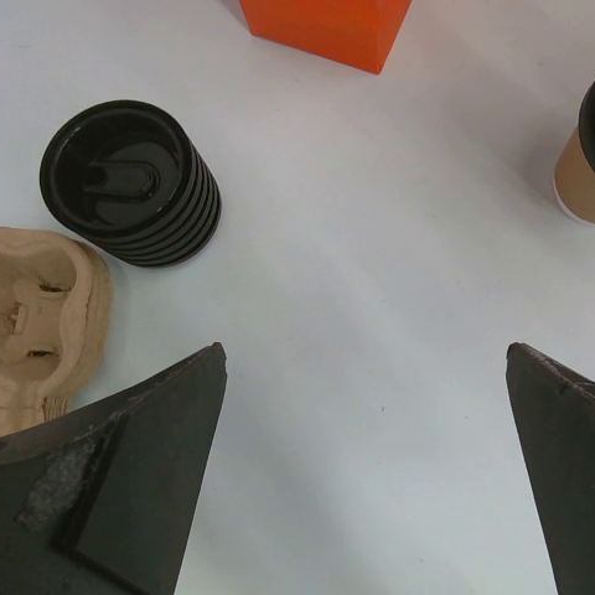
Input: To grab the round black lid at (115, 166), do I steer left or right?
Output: Aligning the TCP with the round black lid at (115, 166) requires a shift to the left.
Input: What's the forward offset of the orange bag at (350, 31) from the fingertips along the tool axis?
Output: Along where the gripper points, the separation between its tips and the orange bag at (350, 31) is 273 millimetres.
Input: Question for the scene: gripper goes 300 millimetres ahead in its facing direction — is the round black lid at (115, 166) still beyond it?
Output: no
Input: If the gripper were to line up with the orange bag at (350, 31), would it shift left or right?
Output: To line up with the orange bag at (350, 31), the gripper must shift left.
